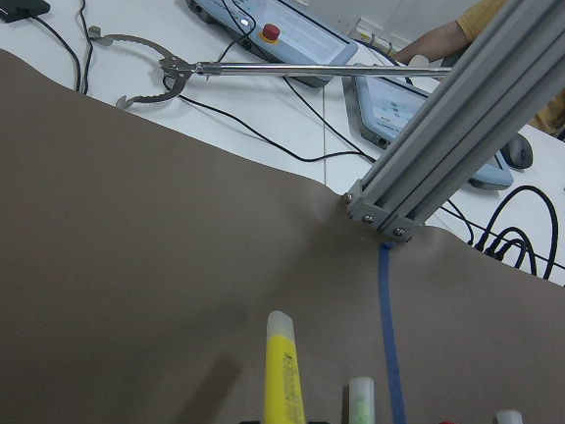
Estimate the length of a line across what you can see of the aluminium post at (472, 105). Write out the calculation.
Real size ≈ 6.6 cm
Opposite edges: (443, 81), (510, 137)
Size in the image = √((510 − 443)² + (137 − 81)²) = 87 px
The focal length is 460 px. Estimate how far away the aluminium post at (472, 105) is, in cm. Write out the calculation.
Depth = focal length × real size / size in the image = 460 × 6.6 / 87 = 34.9 cm
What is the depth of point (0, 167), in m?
0.302
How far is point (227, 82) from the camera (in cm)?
69.5
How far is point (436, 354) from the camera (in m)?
0.345
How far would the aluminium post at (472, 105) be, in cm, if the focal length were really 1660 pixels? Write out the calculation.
Depth = focal length × real size / size in the image = 1660 × 6.6 / 87 = 125.9 cm
